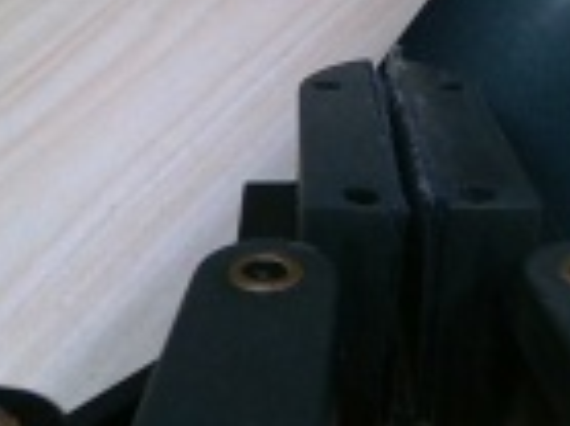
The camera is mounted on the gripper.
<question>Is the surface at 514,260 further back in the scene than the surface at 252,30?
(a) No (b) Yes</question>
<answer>(a) No</answer>
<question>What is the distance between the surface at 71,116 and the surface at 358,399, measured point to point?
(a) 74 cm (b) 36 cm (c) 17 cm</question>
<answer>(c) 17 cm</answer>
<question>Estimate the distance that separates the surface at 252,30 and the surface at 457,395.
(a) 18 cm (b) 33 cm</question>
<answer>(a) 18 cm</answer>
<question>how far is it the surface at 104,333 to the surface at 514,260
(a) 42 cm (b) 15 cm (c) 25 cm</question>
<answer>(b) 15 cm</answer>
